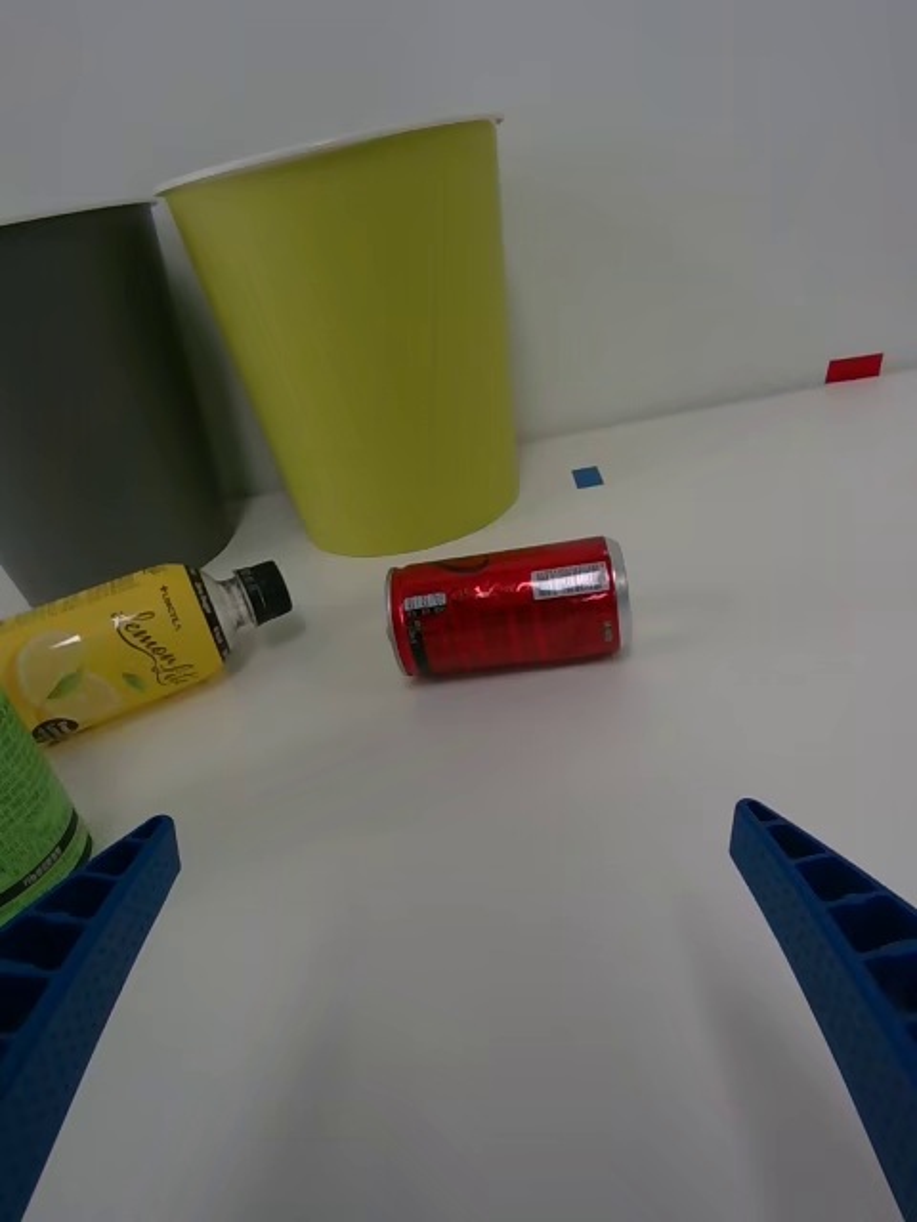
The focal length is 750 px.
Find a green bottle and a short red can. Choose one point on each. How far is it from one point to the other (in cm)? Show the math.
Green bottle: pixel (29, 814), depth ≈ 25.6 cm
Short red can: pixel (509, 604), depth ≈ 32.4 cm
Offset in the image plane ≈ 18.5 cm
Depth offset = 32.4 − 25.6 = 6.8 cm
Straight-line distance = √(offset in the image plane² + depth offset²) = √(18.5² + 6.8²) = 19.7 cm
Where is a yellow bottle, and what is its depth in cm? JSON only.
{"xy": [125, 652], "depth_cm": 35.4}
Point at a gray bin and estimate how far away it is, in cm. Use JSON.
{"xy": [86, 419], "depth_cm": 44.6}
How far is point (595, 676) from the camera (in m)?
0.336
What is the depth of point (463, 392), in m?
0.450
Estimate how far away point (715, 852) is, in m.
0.243
